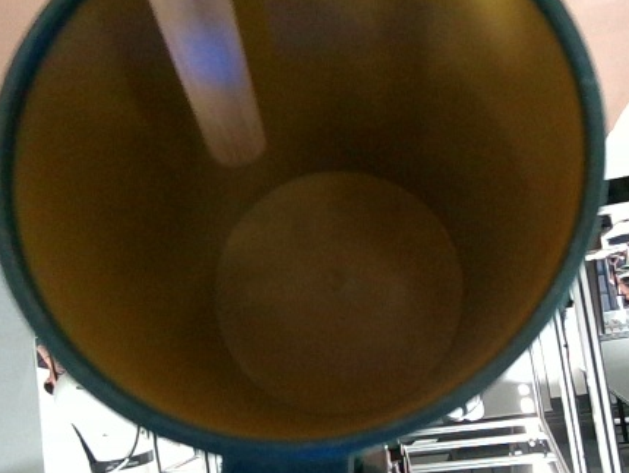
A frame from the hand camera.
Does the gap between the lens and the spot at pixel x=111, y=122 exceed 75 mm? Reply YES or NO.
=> YES
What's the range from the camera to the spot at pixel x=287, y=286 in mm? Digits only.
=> 147
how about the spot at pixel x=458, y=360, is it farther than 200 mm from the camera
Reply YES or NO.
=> NO
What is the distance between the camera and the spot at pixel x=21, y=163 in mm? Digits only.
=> 84
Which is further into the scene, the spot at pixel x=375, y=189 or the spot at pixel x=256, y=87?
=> spot at pixel x=375, y=189
